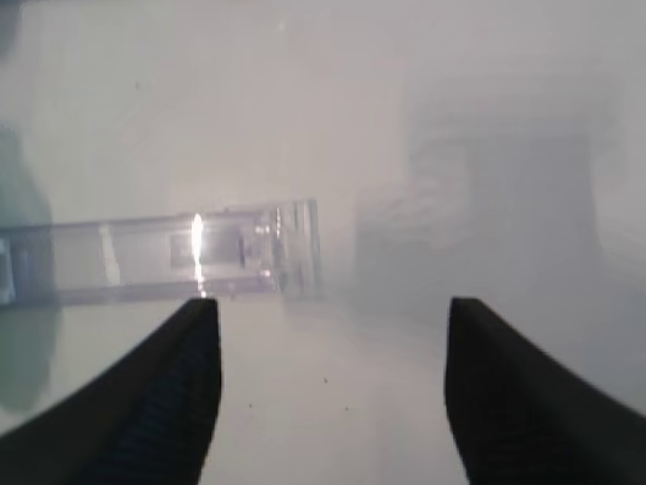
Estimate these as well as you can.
Along the camera's viewing axis, point <60, 176> is 25.4 centimeters out.
The camera sees point <228, 389> at a depth of 26.2 centimeters.
Relative to the camera, point <88, 48> sits at a depth of 24.8 centimeters.
The estimated depth of point <246, 38> from the camera is 24.4 centimeters.
